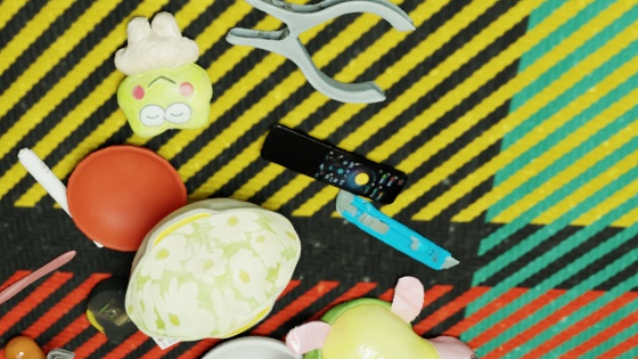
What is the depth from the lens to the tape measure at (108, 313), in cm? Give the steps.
Opposite edges: (105, 278), (118, 342)
Real span across the view ≈ 7.2 cm
Span in pixels = √((118 − 105)² + (342 − 278)²) = 65 px
Focal length ≈ 1050 px
Distance from the camera = focal length × real span / span in pixels = 1050 × 7.2 / 65 = 116.3 cm
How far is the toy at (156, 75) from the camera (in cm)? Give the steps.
Opposite edges: (162, 12), (162, 133)
Real span across the view ≈ 11.4 cm
Span in pixels = 133 − 12 = 121 px
Distance from the camera = focal length × real span / span in pixels = 1050 × 11.4 / 121 = 98.9 cm
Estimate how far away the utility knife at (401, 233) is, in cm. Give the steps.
Opposite edges: (336, 197), (452, 267)
Real span across the view ≈ 14.2 cm
Span in pixels = √((452 − 336)² + (267 − 197)²) = 135 px
Distance from the camera = focal length × real span / span in pixels = 1050 × 14.2 / 135 = 110.4 cm
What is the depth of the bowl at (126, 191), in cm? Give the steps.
Opposite edges: (82, 233), (162, 157)
Real span across the view ≈ 11.3 cm
Span in pixels = √((162 − 82)² + (233 − 157)²) = 110 px
Distance from the camera = focal length × real span / span in pixels = 1050 × 11.3 / 110 = 107.9 cm
